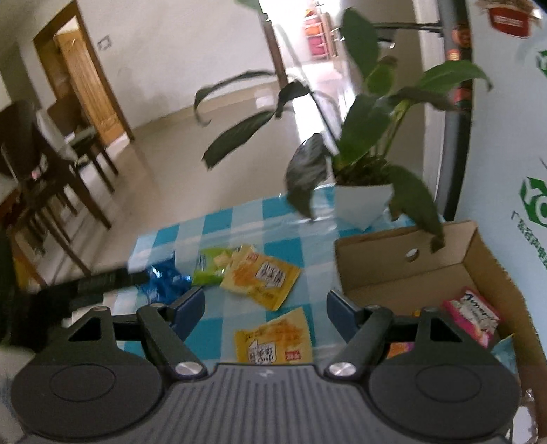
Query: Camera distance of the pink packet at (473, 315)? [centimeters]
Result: 18.9 centimeters
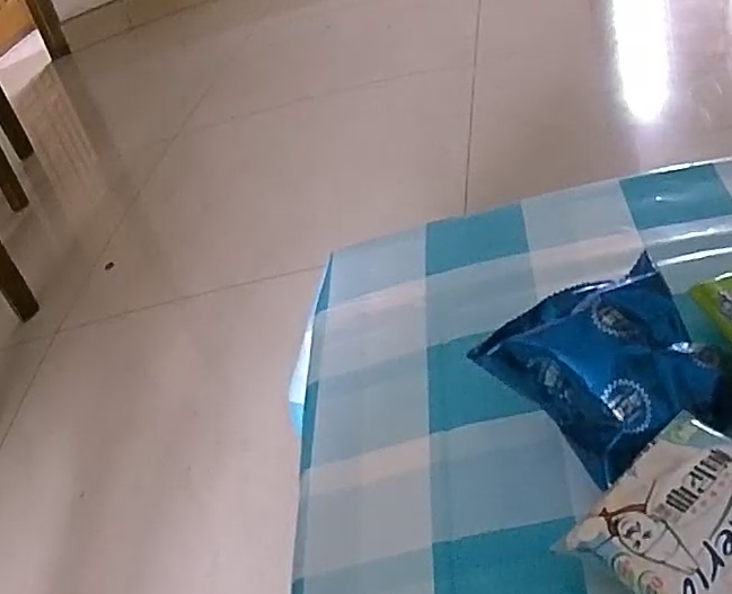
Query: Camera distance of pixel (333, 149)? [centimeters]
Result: 132.7 centimeters
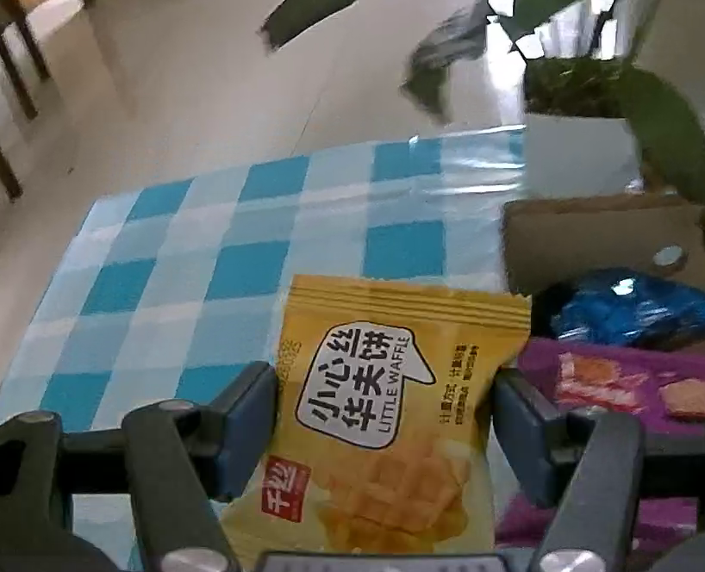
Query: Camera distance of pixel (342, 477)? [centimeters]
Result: 13.4 centimeters
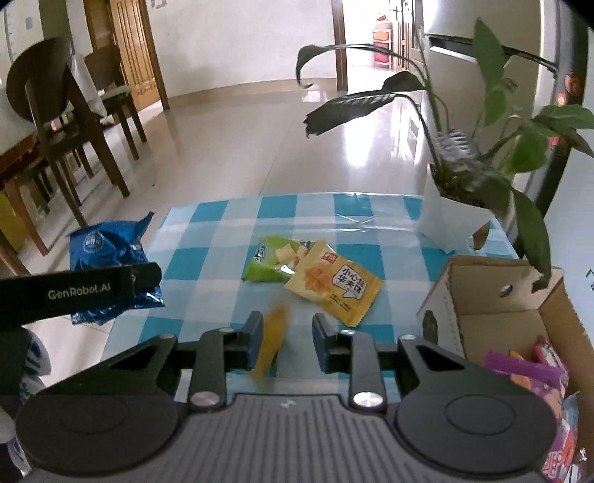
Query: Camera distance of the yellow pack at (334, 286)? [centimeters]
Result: 27.3 centimeters
